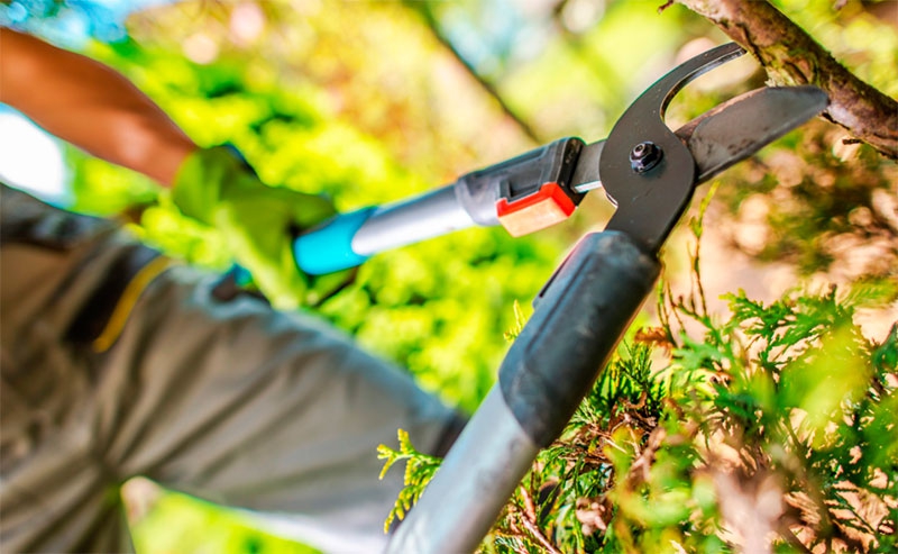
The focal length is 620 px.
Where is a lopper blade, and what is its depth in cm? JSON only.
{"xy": [726, 130], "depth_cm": 33.9}
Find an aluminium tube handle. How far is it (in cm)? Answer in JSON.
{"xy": [452, 209], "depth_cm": 48.9}
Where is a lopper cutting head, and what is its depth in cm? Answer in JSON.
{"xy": [687, 152], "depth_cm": 35.2}
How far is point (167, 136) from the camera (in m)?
0.731
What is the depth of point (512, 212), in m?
0.431
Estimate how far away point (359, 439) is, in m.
0.661
